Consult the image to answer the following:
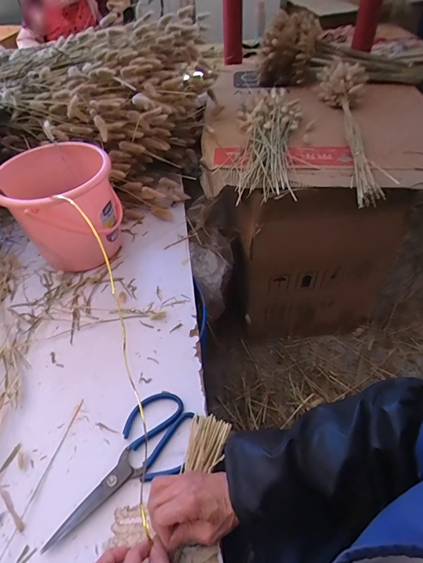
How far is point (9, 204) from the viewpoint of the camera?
0.58 metres

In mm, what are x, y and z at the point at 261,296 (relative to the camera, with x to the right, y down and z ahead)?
(135, 41, 927)

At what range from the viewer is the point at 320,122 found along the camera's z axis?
3.089 ft

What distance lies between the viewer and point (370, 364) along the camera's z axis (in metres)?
0.97

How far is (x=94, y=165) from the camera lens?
69.6 cm

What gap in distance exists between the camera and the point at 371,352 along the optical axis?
1.01 m

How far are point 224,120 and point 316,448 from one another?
2.789 feet

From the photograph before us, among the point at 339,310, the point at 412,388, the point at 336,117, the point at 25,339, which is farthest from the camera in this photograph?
the point at 339,310

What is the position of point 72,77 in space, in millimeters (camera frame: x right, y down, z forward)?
(-308, -454, 761)

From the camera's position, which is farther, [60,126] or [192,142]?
[192,142]

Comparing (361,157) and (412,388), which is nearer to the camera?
(412,388)

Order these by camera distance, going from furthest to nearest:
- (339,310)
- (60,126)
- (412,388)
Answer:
(339,310) > (60,126) > (412,388)

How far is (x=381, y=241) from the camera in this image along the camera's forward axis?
0.91 meters

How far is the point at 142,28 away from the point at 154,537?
97.1cm

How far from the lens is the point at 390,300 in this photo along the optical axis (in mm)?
1098

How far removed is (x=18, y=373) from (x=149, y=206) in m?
0.45

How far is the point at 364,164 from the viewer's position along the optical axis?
0.64 m

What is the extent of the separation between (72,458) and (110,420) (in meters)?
0.07

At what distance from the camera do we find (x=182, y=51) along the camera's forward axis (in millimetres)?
806

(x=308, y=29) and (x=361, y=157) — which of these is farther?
(x=308, y=29)

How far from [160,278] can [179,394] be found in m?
0.25

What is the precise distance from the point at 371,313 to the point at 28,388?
3.112 ft

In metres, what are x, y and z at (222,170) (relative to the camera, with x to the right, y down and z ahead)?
(0.023, -0.234, 0.723)
